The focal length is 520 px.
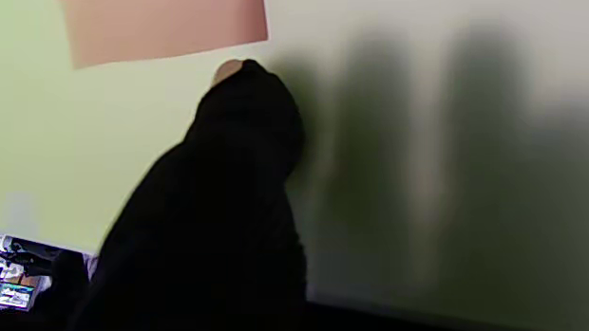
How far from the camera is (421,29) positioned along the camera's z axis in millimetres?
123

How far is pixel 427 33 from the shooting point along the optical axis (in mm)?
122

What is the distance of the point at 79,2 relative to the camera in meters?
0.194

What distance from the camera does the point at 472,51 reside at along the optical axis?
0.383 ft

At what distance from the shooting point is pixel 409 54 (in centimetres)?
12.5

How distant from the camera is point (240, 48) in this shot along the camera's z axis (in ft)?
0.511
